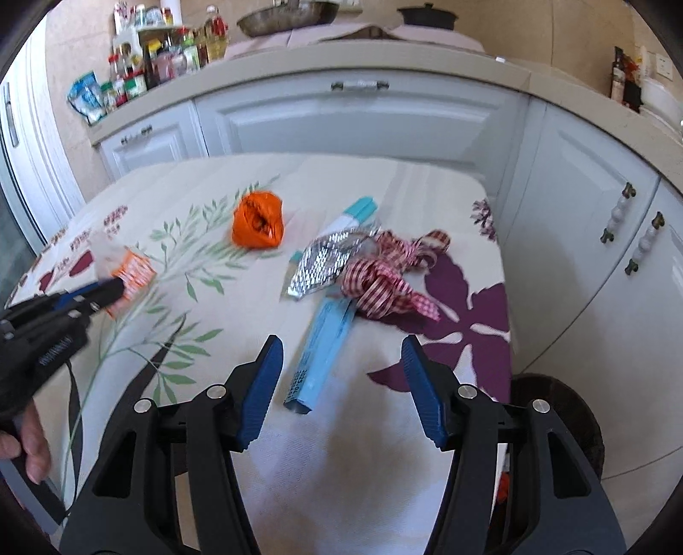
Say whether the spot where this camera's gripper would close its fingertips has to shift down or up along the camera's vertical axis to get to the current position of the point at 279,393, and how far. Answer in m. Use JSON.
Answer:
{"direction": "down", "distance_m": 0.025}

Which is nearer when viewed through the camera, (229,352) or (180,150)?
(229,352)

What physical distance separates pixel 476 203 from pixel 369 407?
22.4 centimetres

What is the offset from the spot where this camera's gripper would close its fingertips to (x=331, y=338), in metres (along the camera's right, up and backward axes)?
(-0.007, 0.003, -0.006)

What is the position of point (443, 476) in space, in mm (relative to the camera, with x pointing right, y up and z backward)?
(47, -93, -88)

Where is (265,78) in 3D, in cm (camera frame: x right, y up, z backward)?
(-16.3, 41.7, -42.7)

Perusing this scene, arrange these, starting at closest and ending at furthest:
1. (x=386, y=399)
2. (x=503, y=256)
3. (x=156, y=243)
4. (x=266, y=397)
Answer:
1. (x=266, y=397)
2. (x=386, y=399)
3. (x=156, y=243)
4. (x=503, y=256)

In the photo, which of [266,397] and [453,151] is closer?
[266,397]

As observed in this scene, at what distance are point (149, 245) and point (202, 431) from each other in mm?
249

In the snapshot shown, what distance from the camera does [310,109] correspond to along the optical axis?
0.489m

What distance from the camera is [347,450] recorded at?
0.103 metres

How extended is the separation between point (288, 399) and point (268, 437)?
24 mm

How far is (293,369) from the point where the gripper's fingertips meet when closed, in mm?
31

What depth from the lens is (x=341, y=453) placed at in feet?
0.335

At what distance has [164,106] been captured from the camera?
429 millimetres

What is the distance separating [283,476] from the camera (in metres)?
0.094

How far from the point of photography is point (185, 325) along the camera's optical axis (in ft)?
0.509

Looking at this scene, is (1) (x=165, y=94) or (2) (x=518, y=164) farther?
(2) (x=518, y=164)

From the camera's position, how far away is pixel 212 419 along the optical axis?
0.201ft

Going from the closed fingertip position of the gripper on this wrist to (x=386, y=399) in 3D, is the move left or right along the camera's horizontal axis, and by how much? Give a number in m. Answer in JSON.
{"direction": "right", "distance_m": 0.021}

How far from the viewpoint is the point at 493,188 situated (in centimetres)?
61.1

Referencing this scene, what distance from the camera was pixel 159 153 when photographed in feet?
1.714

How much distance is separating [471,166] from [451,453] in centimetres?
65.6

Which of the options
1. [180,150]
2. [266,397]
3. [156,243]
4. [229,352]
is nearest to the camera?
[266,397]

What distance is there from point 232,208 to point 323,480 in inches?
9.98

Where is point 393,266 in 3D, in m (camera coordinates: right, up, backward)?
(0.030, 0.005, -0.153)

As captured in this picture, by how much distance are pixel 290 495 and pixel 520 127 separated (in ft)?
2.490
